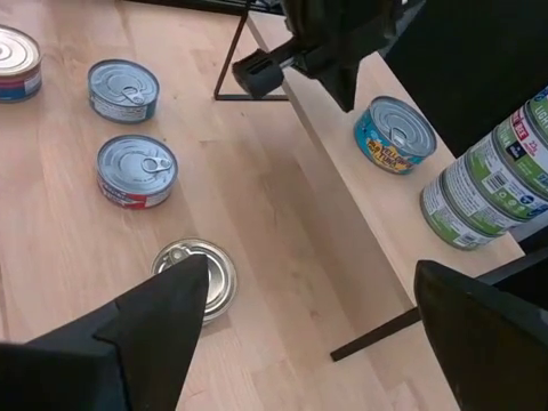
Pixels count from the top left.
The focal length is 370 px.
in the photo, does the silver-lidded tin seen at column 223, row 289 have to go down or up to get to the blue-lidded tin seen at column 392, row 130? Format: JSON -> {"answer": "up"}
On which side of the silver-lidded tin seen at column 223, row 289 do the gripper's jaws appear in the photo, left or right? Format: JSON -> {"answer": "right"}
Left or right: which lateral move takes the gripper away from the blue-lidded tin seen at column 392, row 130? Format: JSON -> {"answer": "left"}
Say the robot moves its gripper 9 cm forward in the direction it's pointing. Would the fingertips end up past where they'd be level with the silver-lidded tin seen at column 223, row 289? Format: JSON -> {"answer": false}
